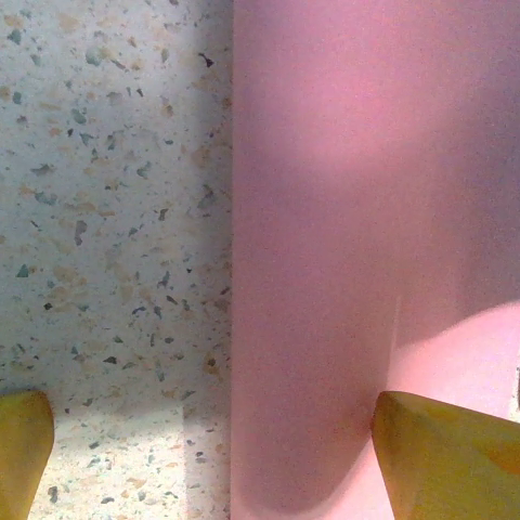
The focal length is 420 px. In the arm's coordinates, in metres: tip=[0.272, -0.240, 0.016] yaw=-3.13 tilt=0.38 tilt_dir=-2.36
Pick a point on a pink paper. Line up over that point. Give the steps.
Pink paper: pixel (392, 119)
Going straight down, the gripper lands at: (200, 395)
Gap right in the picture ~ 0.041 m
Gap up in the picture ~ 0.064 m
Picture right, in the arm's axes = (cos(yaw), sin(yaw)) = (cos(-3.13), sin(-3.13)) = (-1.000, -0.012)
Picture up, in the arm's axes = (-sin(yaw), cos(yaw)) = (0.012, -1.000)
Move = gap right * picture right + gap up * picture up = 0.041 * (-1.000, -0.012) + 0.064 * (0.012, -1.000) = (-0.040, -0.064) m
Goal = tip + move = (0.272, -0.240) + (-0.040, -0.064) = (0.232, -0.304) m
Distance to move = sqrt((-0.040)**2 + (-0.064)**2) = 0.075 m
Lined up to begin with (within 0.02 m)? 0.075 >= 0.02, so no
